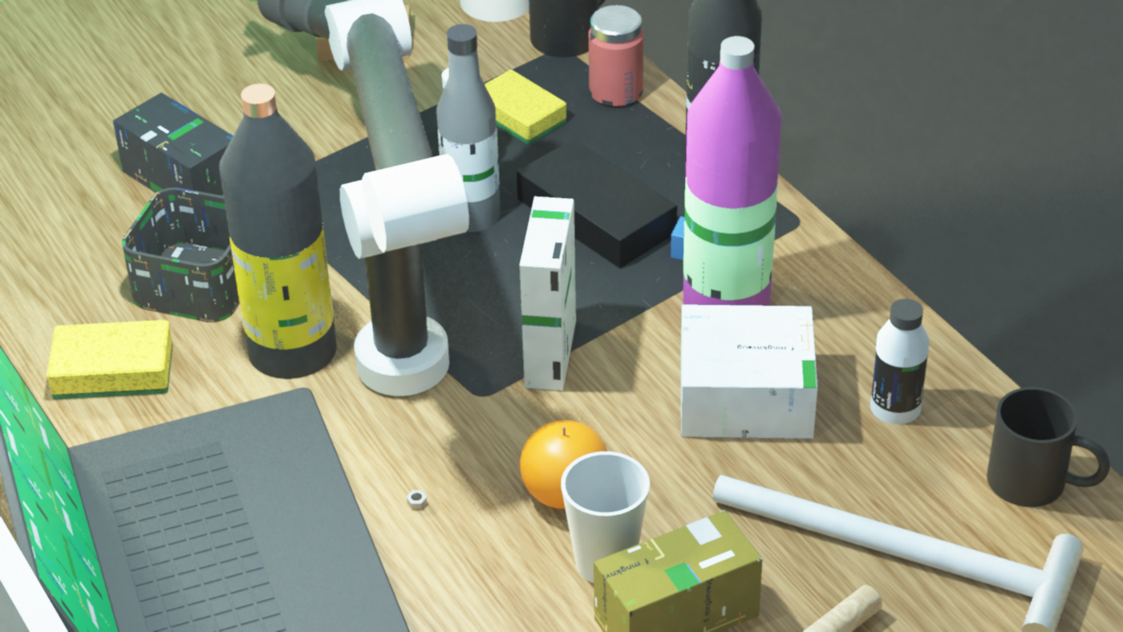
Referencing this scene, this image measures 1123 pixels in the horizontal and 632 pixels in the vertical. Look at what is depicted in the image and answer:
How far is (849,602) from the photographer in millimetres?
1896

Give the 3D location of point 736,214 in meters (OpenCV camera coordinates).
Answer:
(0.166, -0.096, 2.095)

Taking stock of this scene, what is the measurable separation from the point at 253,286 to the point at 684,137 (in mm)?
575

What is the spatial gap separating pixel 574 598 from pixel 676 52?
1.926 meters

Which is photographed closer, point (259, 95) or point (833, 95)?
point (259, 95)

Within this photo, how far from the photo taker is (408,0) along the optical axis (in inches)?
103.98

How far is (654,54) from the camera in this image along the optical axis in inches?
146.54

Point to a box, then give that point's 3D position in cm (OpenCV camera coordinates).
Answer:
(747, 371), at (17.3, 5.2, 205.2)

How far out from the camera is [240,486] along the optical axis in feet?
6.661

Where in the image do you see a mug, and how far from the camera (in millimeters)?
[1037,448], 1960 millimeters

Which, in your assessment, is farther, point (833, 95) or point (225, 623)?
point (833, 95)

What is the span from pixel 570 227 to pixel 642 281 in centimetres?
18.0

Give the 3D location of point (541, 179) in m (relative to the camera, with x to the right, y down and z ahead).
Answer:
(-0.021, -0.143, 2.316)

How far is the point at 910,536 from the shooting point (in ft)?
6.404

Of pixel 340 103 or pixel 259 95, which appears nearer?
pixel 259 95

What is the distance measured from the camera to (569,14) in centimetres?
250.8

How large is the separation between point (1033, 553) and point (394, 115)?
700mm

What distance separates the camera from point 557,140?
2.429 metres

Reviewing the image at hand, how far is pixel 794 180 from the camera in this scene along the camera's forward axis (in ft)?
11.364
